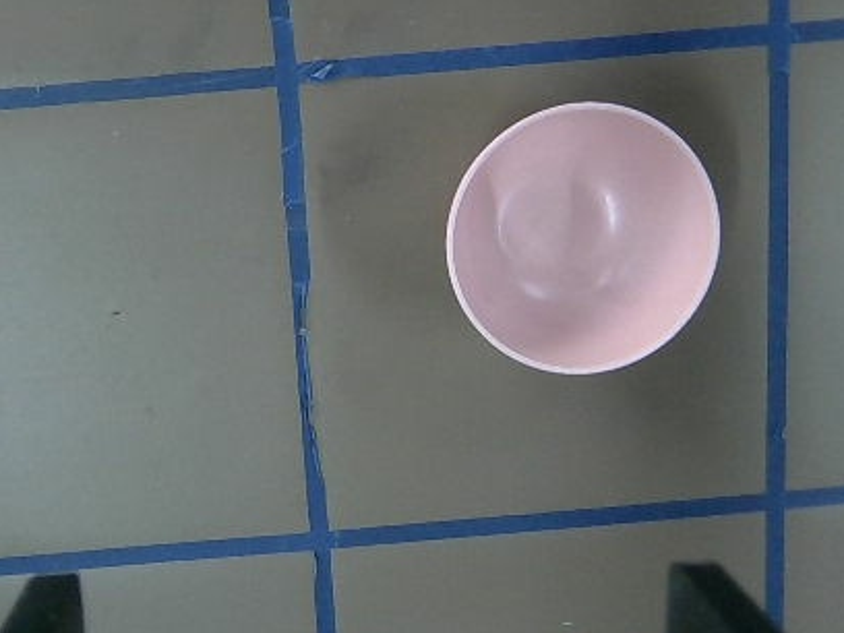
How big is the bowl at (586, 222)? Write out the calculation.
True span ≈ 12.0 cm
Edges: (583, 102), (583, 373)
Apparent span = 373 - 102 = 271 px
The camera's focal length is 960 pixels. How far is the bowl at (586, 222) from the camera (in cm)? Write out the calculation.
Depth = focal length * true span / apparent span = 960 * 12.0 / 271 = 42.5 cm
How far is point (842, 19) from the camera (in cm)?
45.7
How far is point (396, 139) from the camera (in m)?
0.464
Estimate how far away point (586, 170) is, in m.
0.457
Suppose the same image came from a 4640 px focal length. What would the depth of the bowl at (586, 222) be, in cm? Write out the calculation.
Depth = focal length * true span / apparent span = 4640 * 12.0 / 271 = 205.5 cm
